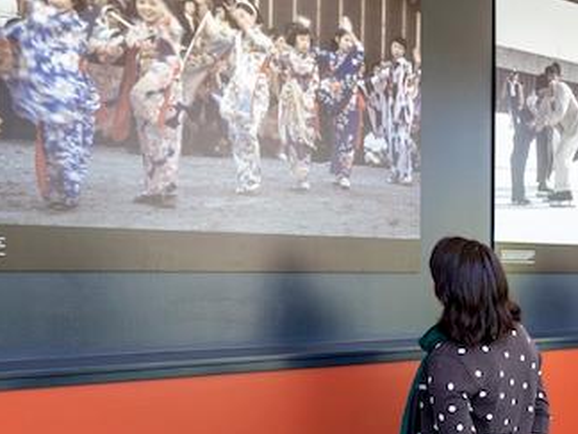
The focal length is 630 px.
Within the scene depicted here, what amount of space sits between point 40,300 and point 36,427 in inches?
14.9

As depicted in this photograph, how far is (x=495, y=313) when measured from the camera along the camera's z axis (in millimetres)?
1516

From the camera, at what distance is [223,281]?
2.23 metres

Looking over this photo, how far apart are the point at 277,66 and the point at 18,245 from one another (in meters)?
1.05

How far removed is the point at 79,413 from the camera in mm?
1914

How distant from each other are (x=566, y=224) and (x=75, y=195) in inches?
81.3

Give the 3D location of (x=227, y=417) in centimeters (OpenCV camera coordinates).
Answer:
(-20, 66, 207)

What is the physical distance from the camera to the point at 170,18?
2232 millimetres

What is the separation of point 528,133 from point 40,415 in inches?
87.1

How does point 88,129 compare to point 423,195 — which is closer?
point 88,129

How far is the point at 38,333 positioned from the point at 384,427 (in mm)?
1223

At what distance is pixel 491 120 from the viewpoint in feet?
8.85

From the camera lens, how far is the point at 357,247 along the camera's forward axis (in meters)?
2.42

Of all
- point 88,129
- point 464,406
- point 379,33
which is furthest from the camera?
point 379,33

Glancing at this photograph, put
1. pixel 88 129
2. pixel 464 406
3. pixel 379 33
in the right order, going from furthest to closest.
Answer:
pixel 379 33
pixel 88 129
pixel 464 406

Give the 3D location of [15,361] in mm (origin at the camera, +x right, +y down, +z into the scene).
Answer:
(-792, 433, 1949)

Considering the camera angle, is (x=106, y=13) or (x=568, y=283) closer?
(x=106, y=13)

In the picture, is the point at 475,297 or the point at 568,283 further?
the point at 568,283

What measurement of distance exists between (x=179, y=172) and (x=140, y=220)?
21 cm

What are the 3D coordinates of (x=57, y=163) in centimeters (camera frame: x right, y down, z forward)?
(-69, -15, 208)

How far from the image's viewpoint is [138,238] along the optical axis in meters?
2.14

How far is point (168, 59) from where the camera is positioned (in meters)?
2.22

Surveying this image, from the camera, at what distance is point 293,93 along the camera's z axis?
7.79 feet
